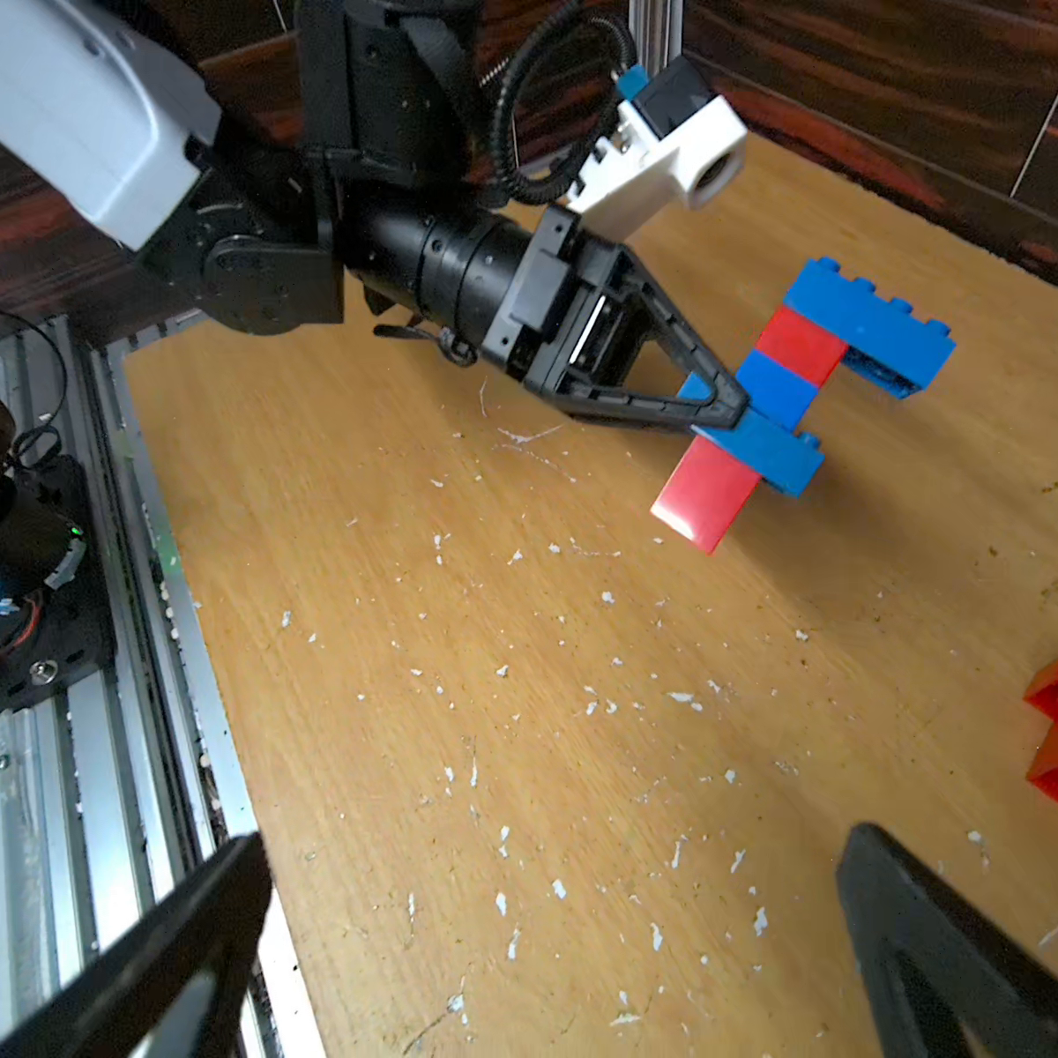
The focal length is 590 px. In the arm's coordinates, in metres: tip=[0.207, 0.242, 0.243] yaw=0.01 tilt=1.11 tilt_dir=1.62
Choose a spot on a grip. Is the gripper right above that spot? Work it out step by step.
Grip: pixel (726, 413)
Where the gripper would land: (579, 956)
Gap right in the picture: about 0.070 m
Gap up in the picture: about 0.163 m
Picture right, in the arm's axes = (cos(yaw), sin(yaw)) = (cos(0.01), sin(0.01)) = (1.000, 0.010)
Picture up, in the arm's axes = (-sin(yaw), cos(yaw)) = (-0.010, 1.000)
Move = gap right * picture right + gap up * picture up = 0.070 * (1.000, 0.010) + 0.163 * (-0.010, 1.000) = (0.068, 0.164) m
New position = tip + move = (0.207, 0.242) + (0.068, 0.164) = (0.275, 0.406) m
Length of the move = sqrt(0.068^2 + 0.164^2) = 0.178 m
Lined up (within 0.02 m)? 0.178 >= 0.02, so no
